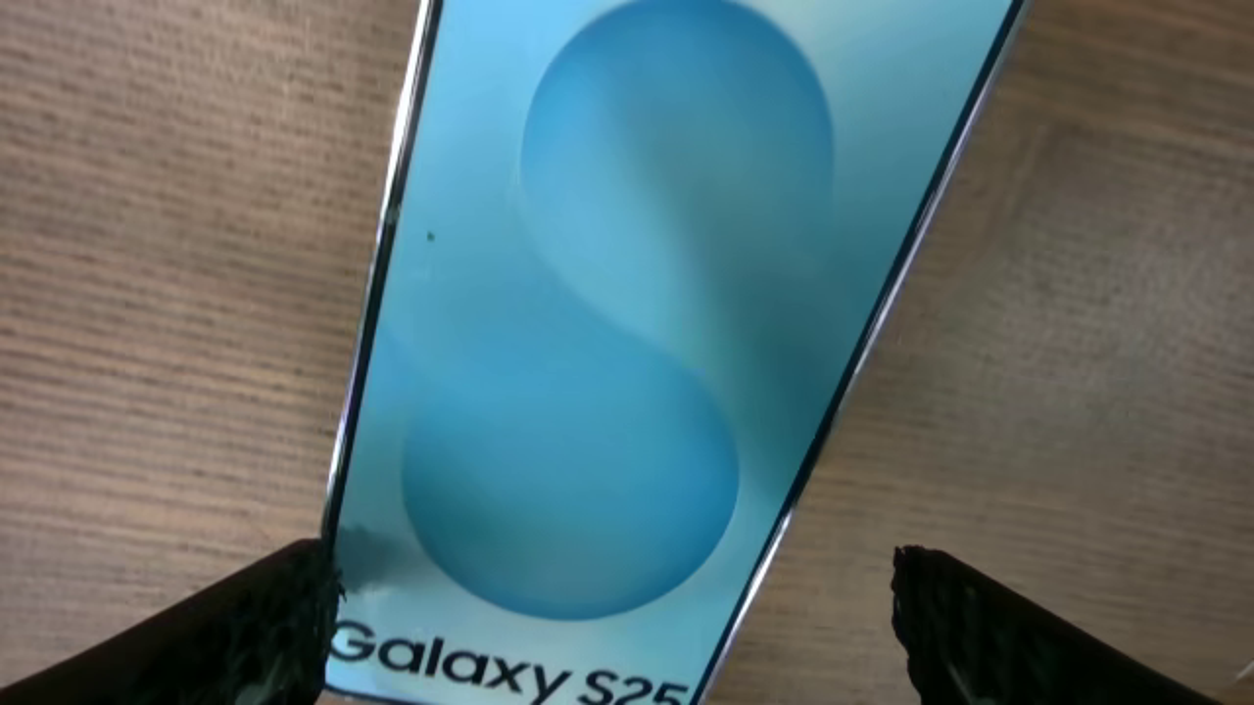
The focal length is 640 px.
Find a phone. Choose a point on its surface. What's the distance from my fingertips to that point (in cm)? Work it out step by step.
Where the fingertips would meet: pixel (621, 579), depth ≈ 9.5 cm
Phone: pixel (669, 169), depth ≈ 8.4 cm
Forward = object depth - fingertip depth = 8.4 - 9.5 = -1.1 cm
Right of the fingertips ≈ 0.6 cm
Down from the fingertips ≈ -5.8 cm
Total distance = √(forward² + right² + down²) = √((-1.1)² + 0.6² + (-5.8)²) = 5.9 cm
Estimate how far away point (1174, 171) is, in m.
0.099
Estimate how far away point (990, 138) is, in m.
0.095
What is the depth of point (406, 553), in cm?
10.0
